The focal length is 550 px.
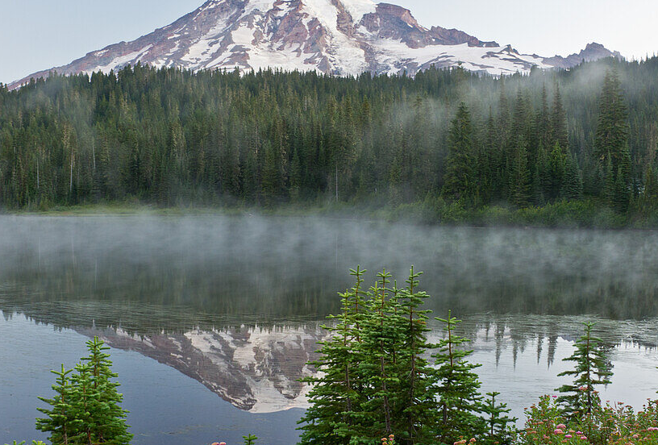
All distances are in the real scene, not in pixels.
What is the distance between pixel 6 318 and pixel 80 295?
7.04m

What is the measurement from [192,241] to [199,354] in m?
53.9

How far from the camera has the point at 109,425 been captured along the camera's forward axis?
978 centimetres

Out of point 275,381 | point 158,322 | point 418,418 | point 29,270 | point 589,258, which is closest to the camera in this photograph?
point 418,418

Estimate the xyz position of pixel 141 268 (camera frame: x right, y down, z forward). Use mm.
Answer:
(-16110, 4032, 47199)

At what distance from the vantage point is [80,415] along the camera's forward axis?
9.64 meters

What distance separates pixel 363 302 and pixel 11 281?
3563 cm

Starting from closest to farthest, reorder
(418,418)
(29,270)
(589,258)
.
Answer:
(418,418) < (29,270) < (589,258)

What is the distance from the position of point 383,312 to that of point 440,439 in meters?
2.68

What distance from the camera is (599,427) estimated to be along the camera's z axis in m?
8.15

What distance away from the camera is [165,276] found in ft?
139

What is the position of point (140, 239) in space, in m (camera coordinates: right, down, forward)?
(-26.02, 2.47, 75.99)

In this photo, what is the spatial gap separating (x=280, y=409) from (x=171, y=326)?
11.8 metres

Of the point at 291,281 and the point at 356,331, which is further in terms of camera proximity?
the point at 291,281

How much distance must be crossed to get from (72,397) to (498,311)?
24.3m

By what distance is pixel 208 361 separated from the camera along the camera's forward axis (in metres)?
21.0

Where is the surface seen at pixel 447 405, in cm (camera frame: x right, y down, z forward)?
(231, 359, 1056)

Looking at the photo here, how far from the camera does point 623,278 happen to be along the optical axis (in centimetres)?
4288

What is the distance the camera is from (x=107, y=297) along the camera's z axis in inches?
1347

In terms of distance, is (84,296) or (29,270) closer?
(84,296)

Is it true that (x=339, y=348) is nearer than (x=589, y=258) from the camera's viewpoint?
Yes

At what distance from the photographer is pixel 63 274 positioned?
143ft

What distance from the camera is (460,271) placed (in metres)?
45.6
